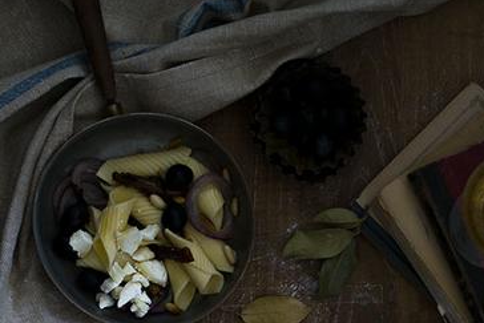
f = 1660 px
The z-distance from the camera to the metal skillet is 1.156 metres.
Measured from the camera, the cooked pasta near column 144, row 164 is 1.133 metres away.
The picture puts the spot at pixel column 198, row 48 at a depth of 1.130 metres.
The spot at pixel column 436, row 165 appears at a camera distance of 1.128 metres.
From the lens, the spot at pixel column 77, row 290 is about 1.139 metres away.
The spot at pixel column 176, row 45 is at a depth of 1.128 metres.
